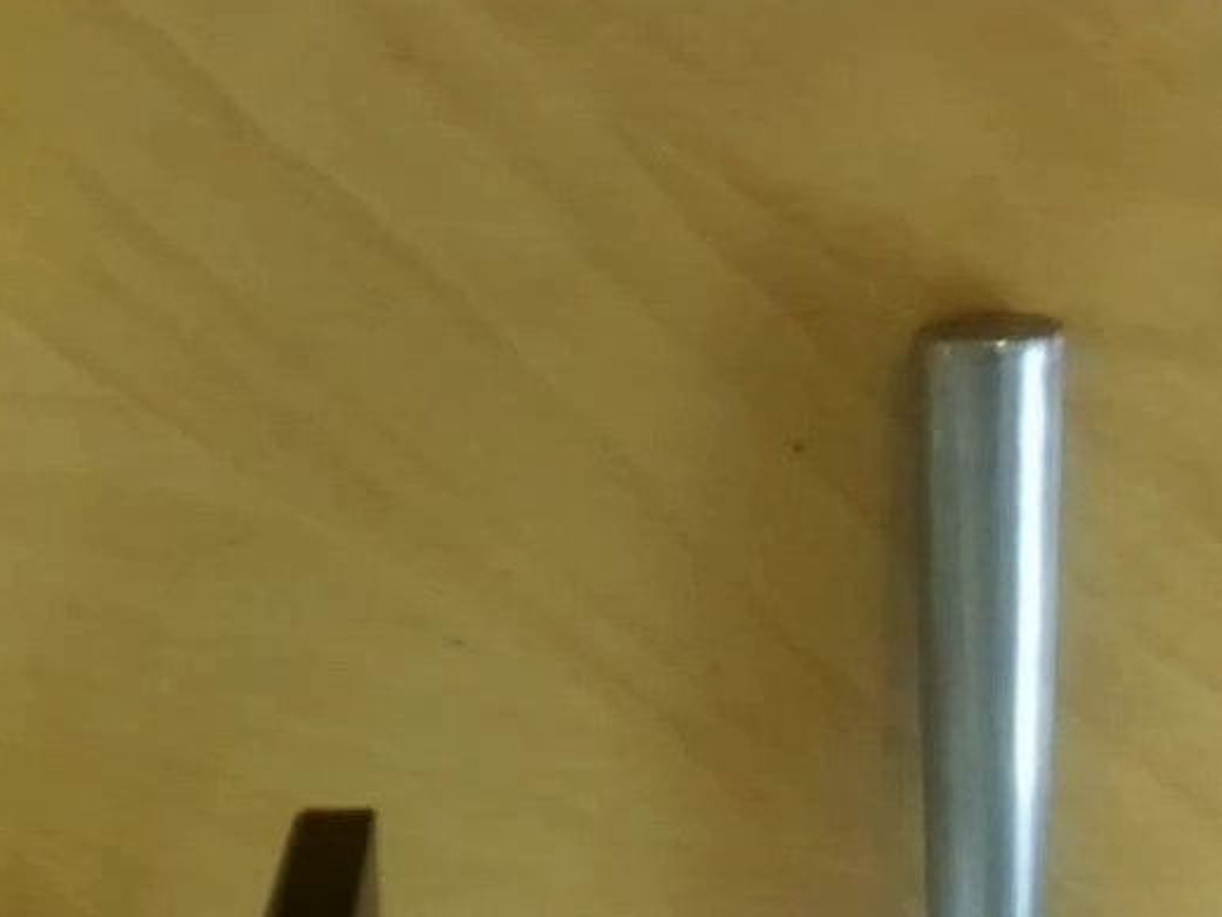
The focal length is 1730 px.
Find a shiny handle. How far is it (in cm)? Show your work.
Location: (996, 358)
Opposite edges: (925, 778), (1050, 778)
Size in the image = 1050 - 925 = 125 px
Actual size ≈ 2.0 cm
Distance from the camera = focal length * actual size / size in the image = 1730 * 2.0 / 125 = 27.7 cm
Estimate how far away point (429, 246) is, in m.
0.28
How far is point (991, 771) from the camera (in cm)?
28.0
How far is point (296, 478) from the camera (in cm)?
29.7
